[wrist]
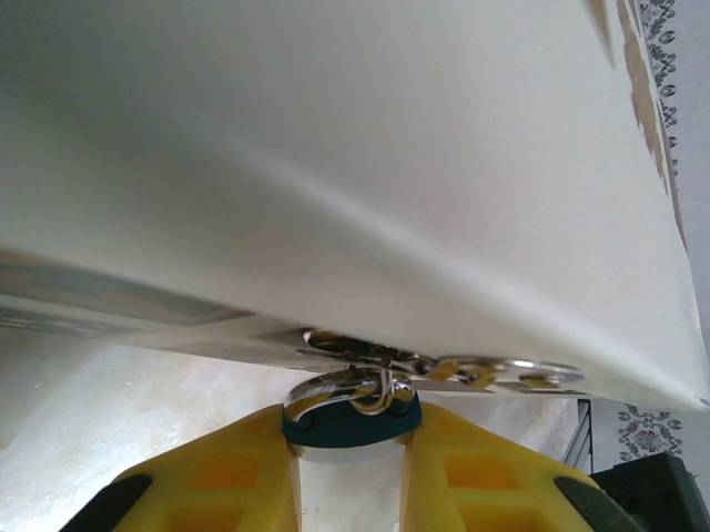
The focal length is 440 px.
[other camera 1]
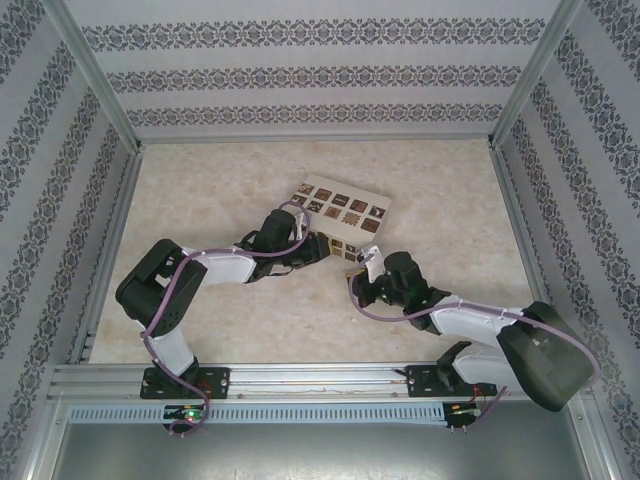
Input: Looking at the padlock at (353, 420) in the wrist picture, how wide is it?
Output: 16mm
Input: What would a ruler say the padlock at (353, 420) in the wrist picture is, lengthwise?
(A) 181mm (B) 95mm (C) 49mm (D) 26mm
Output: D
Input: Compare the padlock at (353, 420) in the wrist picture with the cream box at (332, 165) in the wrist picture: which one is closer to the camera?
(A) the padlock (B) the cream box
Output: B
